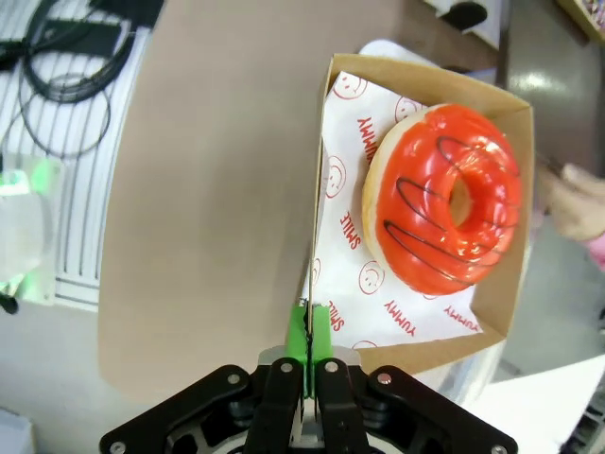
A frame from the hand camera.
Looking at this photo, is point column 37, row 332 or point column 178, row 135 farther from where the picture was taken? point column 37, row 332
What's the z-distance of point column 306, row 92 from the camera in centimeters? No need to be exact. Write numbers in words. forty centimetres
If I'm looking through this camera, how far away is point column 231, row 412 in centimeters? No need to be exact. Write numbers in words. nine centimetres
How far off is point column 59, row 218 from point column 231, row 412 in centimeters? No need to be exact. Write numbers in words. fifty-two centimetres
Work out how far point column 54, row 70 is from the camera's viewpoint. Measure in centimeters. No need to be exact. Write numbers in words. forty centimetres
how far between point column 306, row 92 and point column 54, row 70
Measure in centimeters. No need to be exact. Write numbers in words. forty-one centimetres
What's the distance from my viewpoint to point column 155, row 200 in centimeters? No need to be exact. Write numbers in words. thirty-seven centimetres
